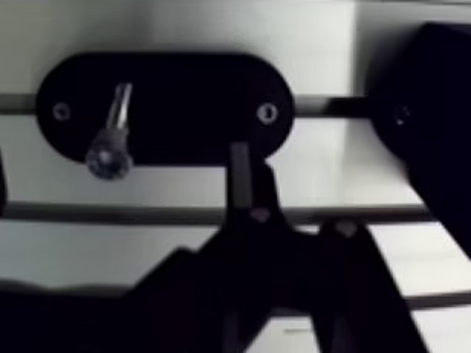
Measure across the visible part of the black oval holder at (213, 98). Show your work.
Physical span: about 10.4 cm
Edges: (35, 109), (294, 109)
Span in pixels = 294 - 35 = 259 px
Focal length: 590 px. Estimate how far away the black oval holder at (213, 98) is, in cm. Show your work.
Depth = focal length * physical span / span in pixels = 590 * 10.4 / 259 = 23.7 cm
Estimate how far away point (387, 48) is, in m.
0.238
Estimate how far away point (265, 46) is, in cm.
23.7
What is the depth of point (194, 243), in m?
0.257
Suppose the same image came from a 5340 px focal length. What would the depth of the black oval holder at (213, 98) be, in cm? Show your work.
Depth = focal length * physical span / span in pixels = 5340 * 10.4 / 259 = 214.4 cm
